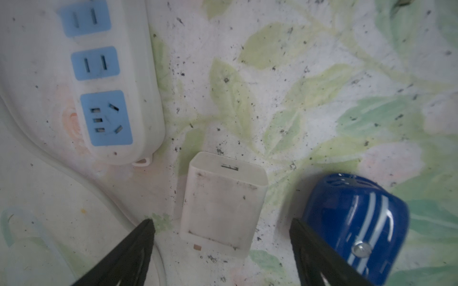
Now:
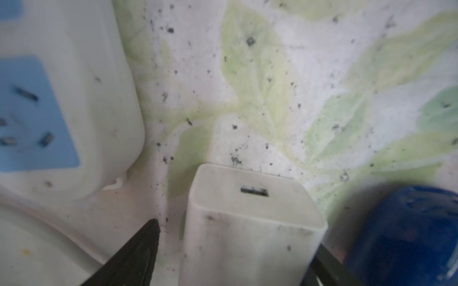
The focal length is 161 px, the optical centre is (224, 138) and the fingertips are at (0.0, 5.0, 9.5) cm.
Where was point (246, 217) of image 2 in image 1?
[219, 175]
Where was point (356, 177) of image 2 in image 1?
[301, 167]
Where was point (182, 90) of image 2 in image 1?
[188, 106]
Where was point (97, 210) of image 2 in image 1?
[131, 182]
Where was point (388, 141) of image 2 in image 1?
[319, 142]
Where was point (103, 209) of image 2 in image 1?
[135, 182]
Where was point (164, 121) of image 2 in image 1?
[177, 125]
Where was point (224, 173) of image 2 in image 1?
[213, 157]
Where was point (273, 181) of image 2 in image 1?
[244, 165]
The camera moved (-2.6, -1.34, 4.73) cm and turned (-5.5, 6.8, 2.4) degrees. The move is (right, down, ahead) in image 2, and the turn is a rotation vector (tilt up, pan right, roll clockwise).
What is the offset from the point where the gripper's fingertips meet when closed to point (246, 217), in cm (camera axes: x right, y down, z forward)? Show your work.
Same point in image 1: (219, 175)
Lens distortion: small
Corrected for the turn = (219, 175) rotated by (5.5, -6.8, -2.4) degrees = (201, 160)
Parallax in y = 160 - 217 = -57 px
Pixels from centre = 160 - 138 = 22 px
Depth = (focal length × move down - pixels from centre × move ahead) / parallax = (161 × (-1.34) - 22 × 4.73) / (-57) = (-215.74 - 104.06) / (-57) = -319.8 / (-57) = 5.6 cm
Right of the camera ≈ 0.8 cm
Down from the camera ≈ 2.6 cm
Offset = (right, down, depth) - fingertips = (0.8, 2.6, 5.6) - (0.0, 5.0, 9.5) = (0.8, -2.4, -3.9) cm
If I closed now, would that point be between the fingertips? no
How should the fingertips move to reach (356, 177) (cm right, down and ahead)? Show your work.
Same point in image 1: (301, 167)
Lens distortion: small
Corrected for the turn = (301, 167) rotated by (5.5, -6.8, -2.4) degrees = (279, 148)
Parallax in x = 279 - 356 = -77 px
Pixels from centre = 279 - 224 = 55 px
Depth = (focal length × move right - pixels from centre × move ahead) / parallax = (161 × (-2.6) - 55 × 4.73) / (-77) = (-418.6 - 260.15) / (-77) = -678.75 / (-77) = 8.8 cm
Right of the camera = (x - centre x) × depth / focal length = (356 - 224) × 8.8 / 161 = 7.2 cm
Down from the camera = (y - centre y) × depth / focal length = (177 - 138) × 8.8 / 161 = 2.1 cm
Offset = (right, down, depth) - fingertips = (7.2, 2.1, 8.8) - (0.0, 5.0, 9.5) = (7.2, -2.9, -0.7) cm
If I closed now, would that point be between the fingertips? no
